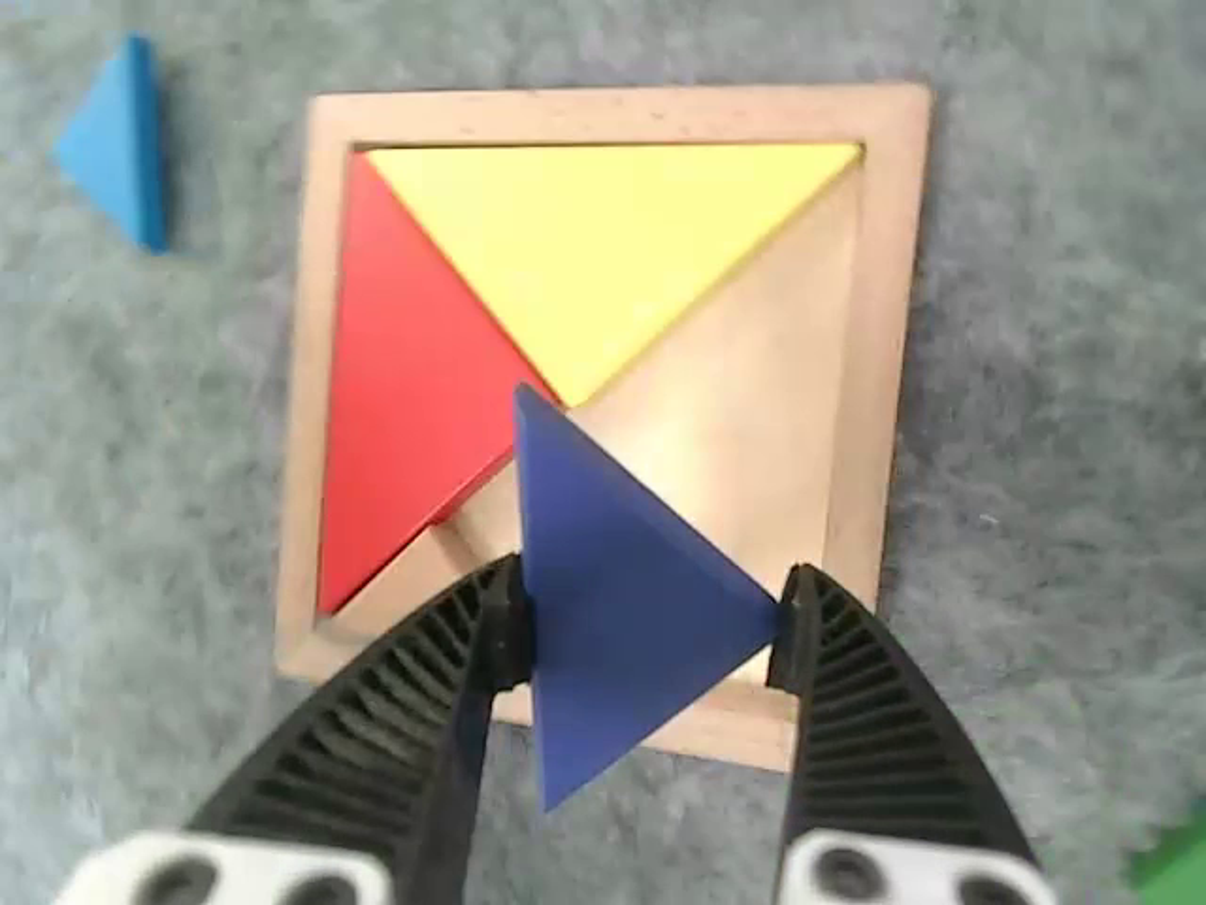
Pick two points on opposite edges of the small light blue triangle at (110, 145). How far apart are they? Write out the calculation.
True span ≈ 2.6 cm
Opposite edges: (55, 150), (164, 141)
Apparent span = √((164 - 55)² + (150 - 141)²) = 109 px
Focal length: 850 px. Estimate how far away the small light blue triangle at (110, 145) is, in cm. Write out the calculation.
Depth = focal length · true span / apparent span = 850 · 2.6 / 109 = 20.3 cm
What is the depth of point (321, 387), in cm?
18.0
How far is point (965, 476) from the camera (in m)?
0.150
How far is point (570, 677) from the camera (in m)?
0.118
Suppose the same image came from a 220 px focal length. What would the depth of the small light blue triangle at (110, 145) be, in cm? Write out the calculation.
Depth = focal length · true span / apparent span = 220 · 2.6 / 109 = 5.2 cm
